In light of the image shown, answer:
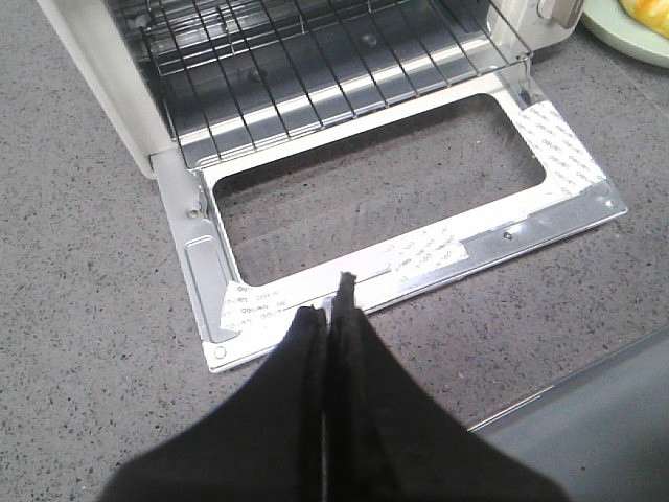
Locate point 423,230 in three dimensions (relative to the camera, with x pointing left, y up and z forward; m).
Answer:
(-0.059, -0.002, 0.339)

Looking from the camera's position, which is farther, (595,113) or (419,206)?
(595,113)

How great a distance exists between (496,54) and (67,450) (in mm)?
405

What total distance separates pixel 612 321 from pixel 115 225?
356 millimetres

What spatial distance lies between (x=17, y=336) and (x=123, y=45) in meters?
0.209

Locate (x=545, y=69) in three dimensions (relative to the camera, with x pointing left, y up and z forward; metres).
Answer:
(-0.183, 0.138, 0.451)

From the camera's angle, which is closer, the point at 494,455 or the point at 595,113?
the point at 494,455

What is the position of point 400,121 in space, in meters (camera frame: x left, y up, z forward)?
(-0.054, 0.088, 0.427)

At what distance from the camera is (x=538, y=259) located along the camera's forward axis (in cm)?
36.3

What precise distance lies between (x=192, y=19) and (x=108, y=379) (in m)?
0.297

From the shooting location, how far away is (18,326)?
0.351m

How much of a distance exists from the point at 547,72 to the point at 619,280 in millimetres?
196

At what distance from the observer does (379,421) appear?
71mm

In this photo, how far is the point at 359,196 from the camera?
0.393m

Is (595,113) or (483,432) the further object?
(595,113)

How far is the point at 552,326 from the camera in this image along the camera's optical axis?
33.9cm

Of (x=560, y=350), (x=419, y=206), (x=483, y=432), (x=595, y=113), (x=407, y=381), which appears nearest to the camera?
(x=407, y=381)

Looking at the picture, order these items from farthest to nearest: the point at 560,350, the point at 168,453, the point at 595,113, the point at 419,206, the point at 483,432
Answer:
the point at 595,113, the point at 419,206, the point at 560,350, the point at 483,432, the point at 168,453

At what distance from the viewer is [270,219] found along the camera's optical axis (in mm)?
386

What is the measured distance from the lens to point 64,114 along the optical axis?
0.445 meters

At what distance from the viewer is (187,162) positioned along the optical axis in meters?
0.362

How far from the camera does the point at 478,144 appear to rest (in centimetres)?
41.3

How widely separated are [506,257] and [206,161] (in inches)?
8.42
